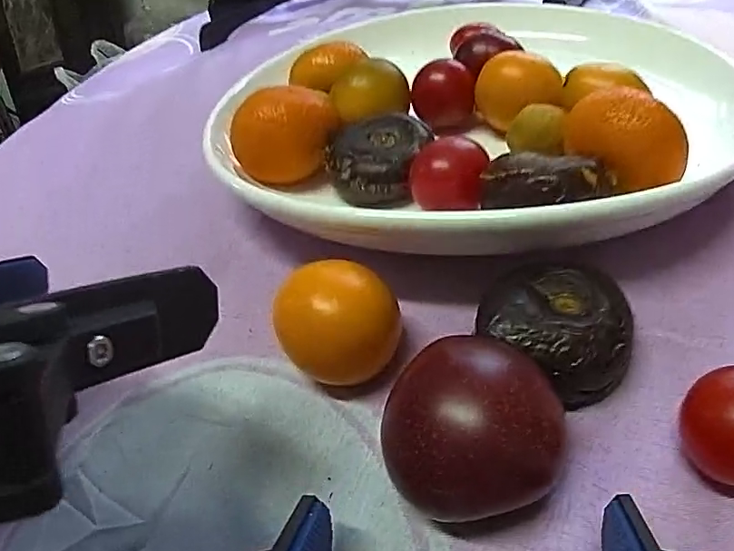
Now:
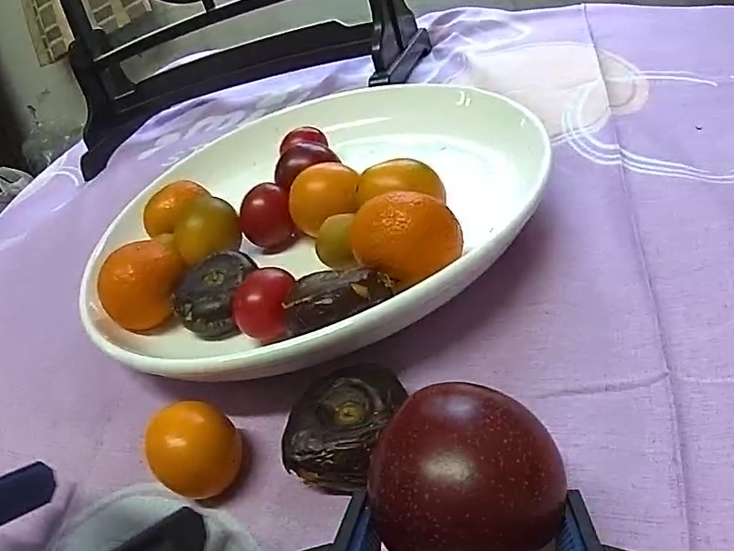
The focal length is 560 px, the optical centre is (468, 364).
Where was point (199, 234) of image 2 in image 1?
[365, 94]
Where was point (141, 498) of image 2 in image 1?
[243, 374]
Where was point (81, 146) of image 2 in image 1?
[203, 17]
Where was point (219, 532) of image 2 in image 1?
[350, 431]
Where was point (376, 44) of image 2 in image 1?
out of view
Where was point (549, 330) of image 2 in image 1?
out of view
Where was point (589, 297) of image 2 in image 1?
out of view
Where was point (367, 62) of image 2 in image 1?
out of view
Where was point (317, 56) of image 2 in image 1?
out of view
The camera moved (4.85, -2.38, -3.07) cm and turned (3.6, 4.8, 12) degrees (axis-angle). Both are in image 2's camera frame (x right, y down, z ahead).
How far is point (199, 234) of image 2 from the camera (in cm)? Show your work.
Match in image 1: (365, 94)
Lens distortion: too large to triangulate
Depth ≈ 24.6 cm
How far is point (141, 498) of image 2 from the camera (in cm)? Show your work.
Match in image 1: (243, 374)
Lens distortion: too large to triangulate
Depth ≈ 19.0 cm
